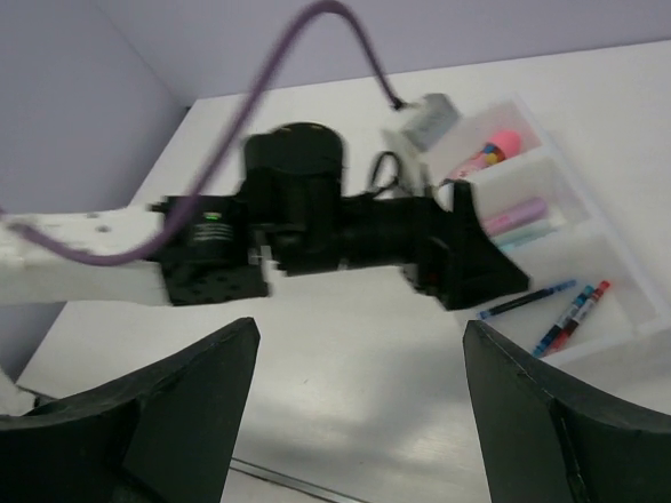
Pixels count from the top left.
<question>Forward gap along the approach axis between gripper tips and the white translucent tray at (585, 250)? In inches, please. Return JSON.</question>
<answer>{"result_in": 9.0}</answer>
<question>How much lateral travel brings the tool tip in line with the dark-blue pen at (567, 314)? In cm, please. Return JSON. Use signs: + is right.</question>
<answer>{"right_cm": 21.1}</answer>
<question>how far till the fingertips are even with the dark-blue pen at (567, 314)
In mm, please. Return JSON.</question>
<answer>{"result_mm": 194}</answer>
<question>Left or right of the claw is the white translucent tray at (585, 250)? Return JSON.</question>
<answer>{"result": "right"}</answer>
